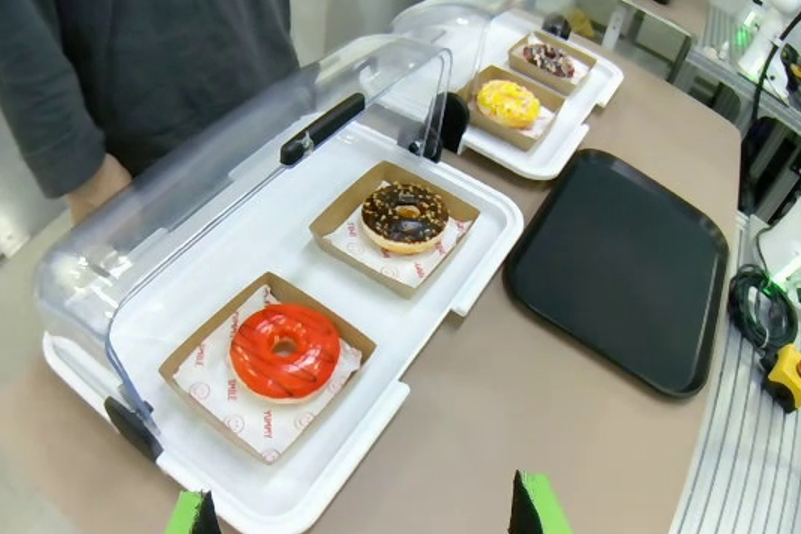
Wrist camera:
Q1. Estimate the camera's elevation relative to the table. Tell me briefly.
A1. The camera is at 44.3 cm.

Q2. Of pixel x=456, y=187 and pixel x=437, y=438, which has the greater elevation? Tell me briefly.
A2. Pixel x=456, y=187 is higher.

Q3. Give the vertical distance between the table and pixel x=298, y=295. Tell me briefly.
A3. It's 3.3 cm up.

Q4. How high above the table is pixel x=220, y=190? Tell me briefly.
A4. It's 18.4 cm up.

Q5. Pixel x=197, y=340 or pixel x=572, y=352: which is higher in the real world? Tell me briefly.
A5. Pixel x=197, y=340 is higher.

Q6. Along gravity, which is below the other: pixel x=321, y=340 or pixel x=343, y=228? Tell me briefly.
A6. Pixel x=343, y=228 is lower.

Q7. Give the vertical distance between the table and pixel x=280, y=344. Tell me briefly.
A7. Its height is 3.7 cm.

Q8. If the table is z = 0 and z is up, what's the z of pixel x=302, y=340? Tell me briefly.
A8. It's 4.3 cm up.

